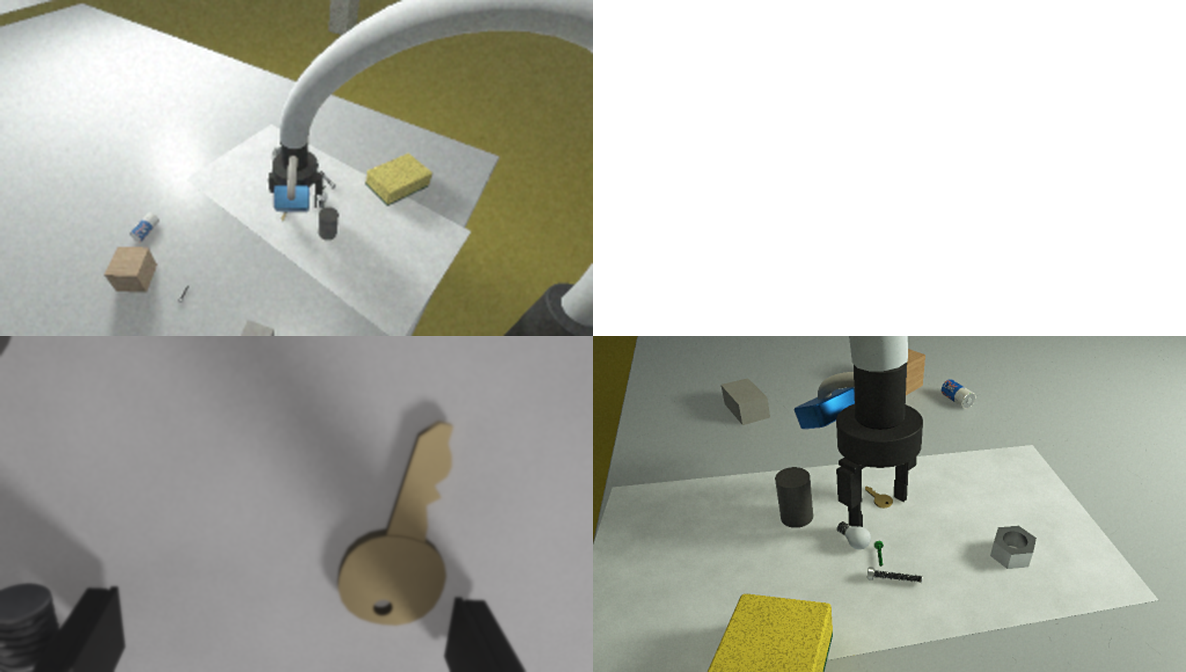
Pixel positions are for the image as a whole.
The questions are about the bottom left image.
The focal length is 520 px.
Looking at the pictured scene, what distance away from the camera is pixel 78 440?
0.094 m

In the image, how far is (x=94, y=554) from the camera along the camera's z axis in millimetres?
104

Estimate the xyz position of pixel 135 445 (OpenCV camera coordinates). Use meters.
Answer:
(-0.029, -0.010, 0.094)

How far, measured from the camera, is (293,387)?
8.9 cm

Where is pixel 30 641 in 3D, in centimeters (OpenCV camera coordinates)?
(-4.8, 2.5, 9.4)

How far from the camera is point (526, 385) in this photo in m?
0.088

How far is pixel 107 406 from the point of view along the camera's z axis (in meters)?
0.091

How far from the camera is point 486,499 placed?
97 mm

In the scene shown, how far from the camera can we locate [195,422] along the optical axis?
0.301 ft

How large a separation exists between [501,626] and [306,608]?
1.61 inches

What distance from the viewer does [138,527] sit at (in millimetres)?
101
